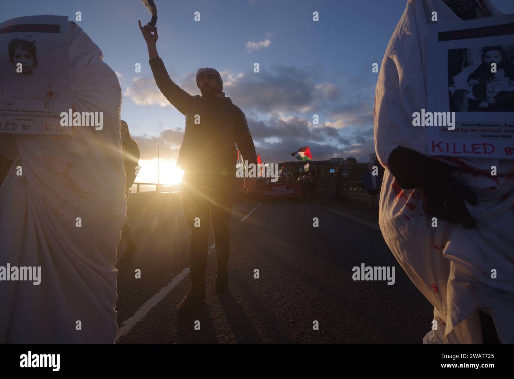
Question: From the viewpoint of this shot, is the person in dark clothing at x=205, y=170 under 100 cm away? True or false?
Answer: false

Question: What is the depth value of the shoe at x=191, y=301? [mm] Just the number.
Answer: 1835

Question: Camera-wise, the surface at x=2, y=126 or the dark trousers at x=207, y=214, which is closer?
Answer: surface at x=2, y=126

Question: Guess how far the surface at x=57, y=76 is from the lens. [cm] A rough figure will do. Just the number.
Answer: 124

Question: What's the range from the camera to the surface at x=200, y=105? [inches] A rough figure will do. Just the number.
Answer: 80

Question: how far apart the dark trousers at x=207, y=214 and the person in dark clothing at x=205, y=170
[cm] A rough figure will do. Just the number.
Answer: 32

